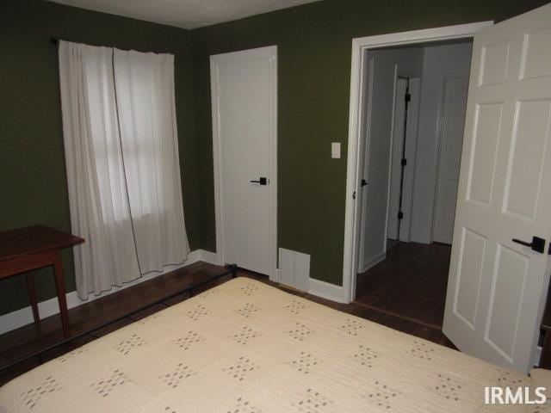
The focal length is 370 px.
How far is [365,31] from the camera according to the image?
284cm

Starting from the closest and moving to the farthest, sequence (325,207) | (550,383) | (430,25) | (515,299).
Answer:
(550,383) → (515,299) → (430,25) → (325,207)

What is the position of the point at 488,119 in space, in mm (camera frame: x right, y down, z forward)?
(1320, -541, 2297)

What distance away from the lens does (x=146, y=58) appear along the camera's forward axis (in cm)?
343

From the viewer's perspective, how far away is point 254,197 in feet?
12.5

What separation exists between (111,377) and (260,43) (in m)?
2.97

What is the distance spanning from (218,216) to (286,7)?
2171 mm

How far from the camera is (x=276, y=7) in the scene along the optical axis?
10.4 feet

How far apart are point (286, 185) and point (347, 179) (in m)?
0.64

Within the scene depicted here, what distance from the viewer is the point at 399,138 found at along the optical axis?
492 cm

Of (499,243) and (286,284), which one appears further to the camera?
(286,284)

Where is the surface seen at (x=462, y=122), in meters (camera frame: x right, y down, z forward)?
(2.34, -1.05, 4.63)

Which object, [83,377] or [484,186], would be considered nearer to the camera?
[83,377]

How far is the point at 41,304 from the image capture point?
3.04 meters

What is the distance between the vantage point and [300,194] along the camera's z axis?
3445mm

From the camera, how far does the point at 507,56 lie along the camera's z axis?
6.97 feet

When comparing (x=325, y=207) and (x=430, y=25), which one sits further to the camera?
(x=325, y=207)

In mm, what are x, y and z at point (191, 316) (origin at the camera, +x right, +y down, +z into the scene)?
(-440, 575, 1942)

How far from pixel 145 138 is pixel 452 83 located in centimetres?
369

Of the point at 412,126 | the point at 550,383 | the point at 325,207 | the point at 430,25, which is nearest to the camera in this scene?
the point at 550,383

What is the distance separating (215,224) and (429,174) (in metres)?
2.86

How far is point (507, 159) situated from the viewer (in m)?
2.13

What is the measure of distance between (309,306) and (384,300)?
159cm
